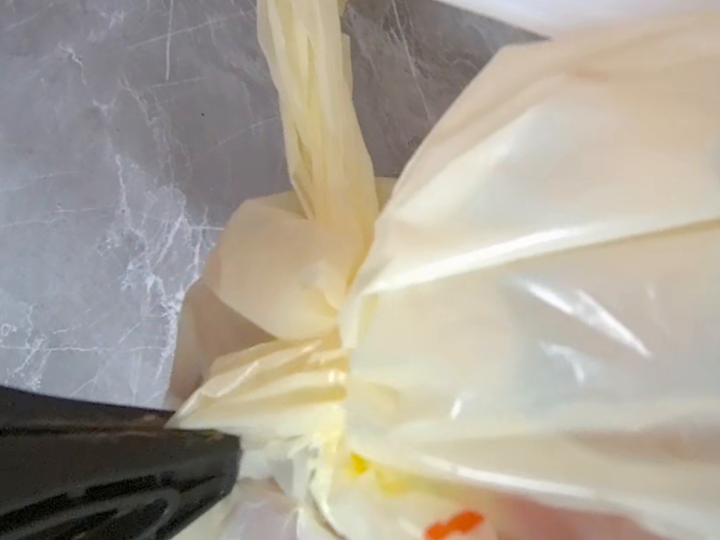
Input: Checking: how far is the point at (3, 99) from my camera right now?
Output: Its depth is about 308 millimeters.
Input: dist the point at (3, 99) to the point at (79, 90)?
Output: It's about 41 millimeters.
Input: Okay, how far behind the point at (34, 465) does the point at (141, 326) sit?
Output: Depth difference is 153 millimeters.
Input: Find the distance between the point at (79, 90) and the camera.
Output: I'd say 292 millimeters.
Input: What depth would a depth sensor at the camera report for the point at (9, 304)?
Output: The camera is 291 millimeters from the point at (9, 304).
